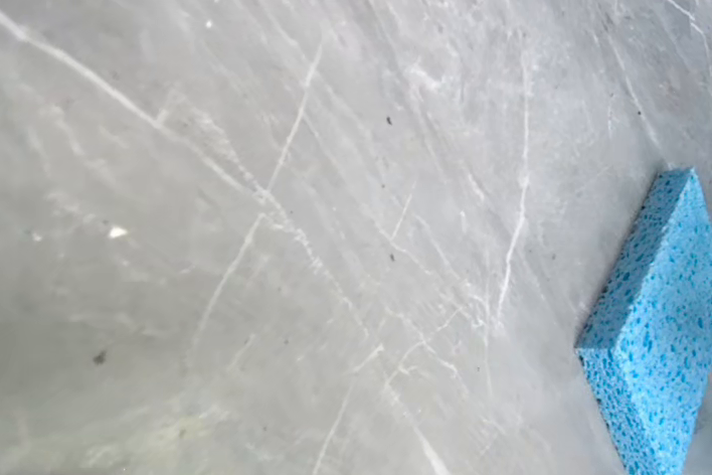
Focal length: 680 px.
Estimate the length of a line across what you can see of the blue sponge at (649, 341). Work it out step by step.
Physical size: about 12.7 cm
Opposite edges: (617, 451), (697, 179)
Apparent size = sqrt((697 - 617)^2 + (451 - 179)^2) = 284 px
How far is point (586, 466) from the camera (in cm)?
25.5
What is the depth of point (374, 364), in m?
0.17
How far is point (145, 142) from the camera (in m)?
0.13
